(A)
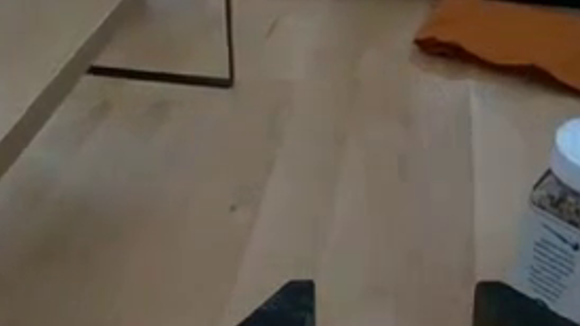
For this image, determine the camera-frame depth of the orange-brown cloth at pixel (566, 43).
I'd estimate 23.2 inches.

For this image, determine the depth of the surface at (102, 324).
Around 13.8 inches.

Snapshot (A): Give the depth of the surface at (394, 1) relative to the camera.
Depth: 26.3 inches.

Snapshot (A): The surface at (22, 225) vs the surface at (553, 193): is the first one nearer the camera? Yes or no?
No

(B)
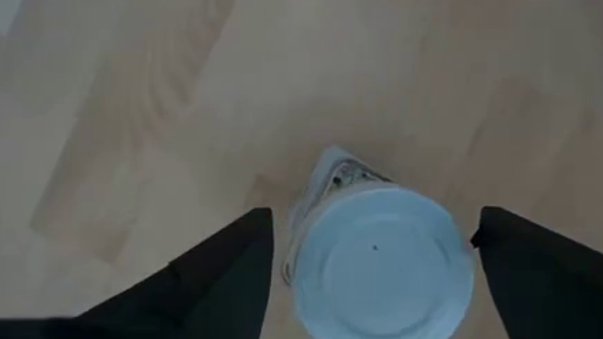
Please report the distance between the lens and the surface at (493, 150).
Estimated at 8.2 inches.

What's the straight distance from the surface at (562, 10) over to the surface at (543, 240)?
Around 6.6 inches.

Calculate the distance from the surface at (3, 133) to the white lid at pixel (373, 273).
Somewhere around 7.6 inches.

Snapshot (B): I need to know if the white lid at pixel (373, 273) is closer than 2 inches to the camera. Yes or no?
No

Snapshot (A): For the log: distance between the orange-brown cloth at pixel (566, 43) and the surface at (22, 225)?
My estimate is 18.1 inches.

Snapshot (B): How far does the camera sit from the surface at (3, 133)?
About 8.4 inches from the camera.

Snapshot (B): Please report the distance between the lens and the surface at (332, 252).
About 4.0 inches from the camera.

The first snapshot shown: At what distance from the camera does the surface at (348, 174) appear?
The surface at (348, 174) sits about 17.8 inches away.

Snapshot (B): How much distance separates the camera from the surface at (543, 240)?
3.2 inches, roughly.

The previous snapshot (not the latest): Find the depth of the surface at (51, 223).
The depth is 16.2 inches.

